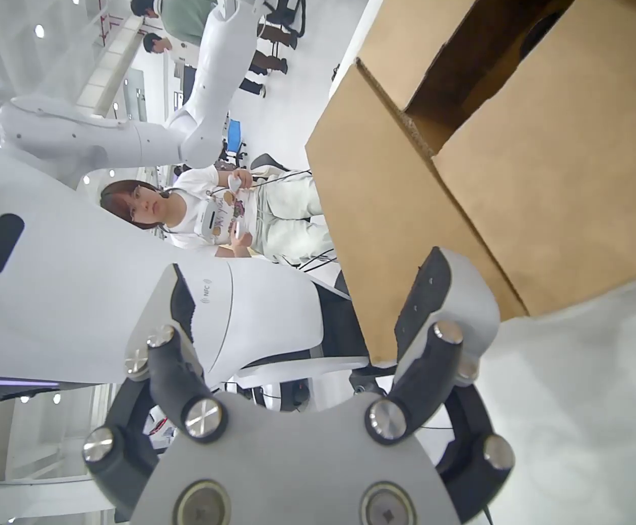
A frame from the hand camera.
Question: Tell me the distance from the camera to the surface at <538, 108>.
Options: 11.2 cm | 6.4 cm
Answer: 11.2 cm

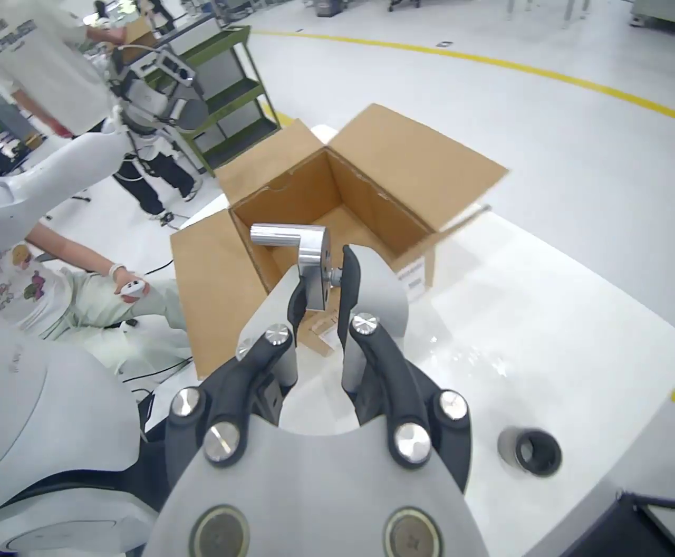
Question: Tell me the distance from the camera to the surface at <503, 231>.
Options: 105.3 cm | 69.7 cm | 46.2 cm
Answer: 46.2 cm

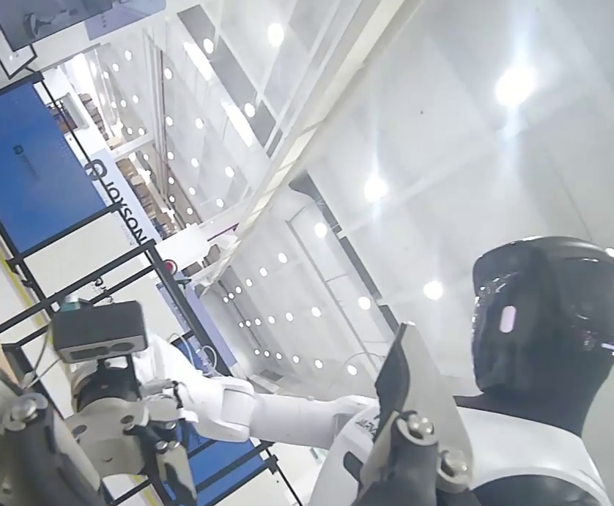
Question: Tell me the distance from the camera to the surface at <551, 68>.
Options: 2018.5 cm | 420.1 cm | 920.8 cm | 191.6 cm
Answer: 420.1 cm

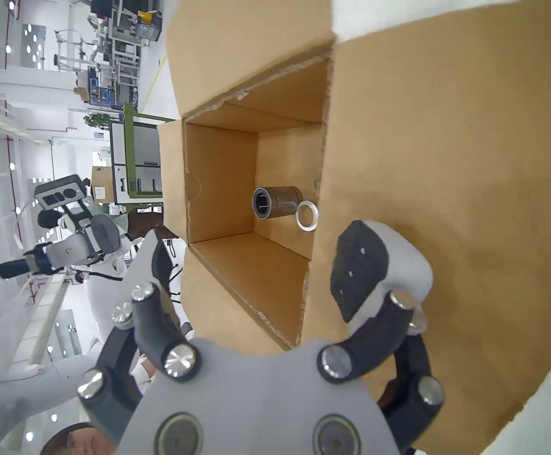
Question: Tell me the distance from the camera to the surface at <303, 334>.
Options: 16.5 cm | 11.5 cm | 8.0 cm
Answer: 16.5 cm

